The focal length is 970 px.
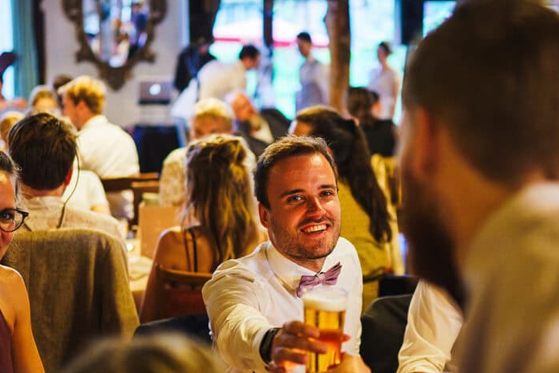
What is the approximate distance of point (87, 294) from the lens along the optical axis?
306 cm

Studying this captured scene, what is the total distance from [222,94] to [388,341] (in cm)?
720

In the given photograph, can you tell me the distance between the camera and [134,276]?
407 cm

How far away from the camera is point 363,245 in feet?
13.5

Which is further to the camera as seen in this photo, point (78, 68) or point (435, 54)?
point (78, 68)

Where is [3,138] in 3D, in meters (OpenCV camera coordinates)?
(-1.77, -0.31, 6.21)

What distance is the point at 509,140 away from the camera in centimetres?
85

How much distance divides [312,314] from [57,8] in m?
9.87

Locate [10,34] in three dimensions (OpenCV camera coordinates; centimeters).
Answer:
(-305, -172, 1104)

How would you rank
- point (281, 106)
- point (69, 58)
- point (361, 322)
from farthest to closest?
point (281, 106), point (69, 58), point (361, 322)

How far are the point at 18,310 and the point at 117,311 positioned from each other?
0.81 m

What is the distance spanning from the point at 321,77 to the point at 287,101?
2.48 meters

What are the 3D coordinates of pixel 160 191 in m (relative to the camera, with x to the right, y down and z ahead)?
(-0.66, 0.03, 5.35)

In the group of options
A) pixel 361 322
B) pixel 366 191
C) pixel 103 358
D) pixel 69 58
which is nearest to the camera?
pixel 103 358

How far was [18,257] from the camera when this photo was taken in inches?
118

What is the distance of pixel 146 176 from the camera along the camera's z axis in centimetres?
592

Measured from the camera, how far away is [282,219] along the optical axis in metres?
2.37

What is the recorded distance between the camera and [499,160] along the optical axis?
853mm

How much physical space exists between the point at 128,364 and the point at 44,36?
10672 mm

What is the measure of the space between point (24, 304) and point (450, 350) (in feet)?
3.47

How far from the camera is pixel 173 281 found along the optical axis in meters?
3.15

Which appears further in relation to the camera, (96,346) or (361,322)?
(361,322)

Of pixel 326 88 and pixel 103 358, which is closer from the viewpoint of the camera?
pixel 103 358
